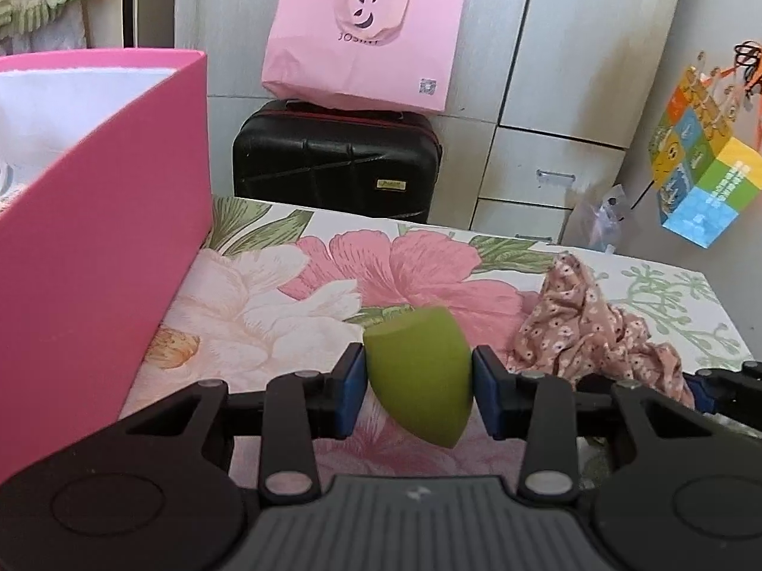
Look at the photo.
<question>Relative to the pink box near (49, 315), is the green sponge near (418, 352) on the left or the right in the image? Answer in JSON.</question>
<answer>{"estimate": "right"}</answer>
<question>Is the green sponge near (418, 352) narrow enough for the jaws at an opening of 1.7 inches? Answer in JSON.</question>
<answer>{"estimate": true}</answer>
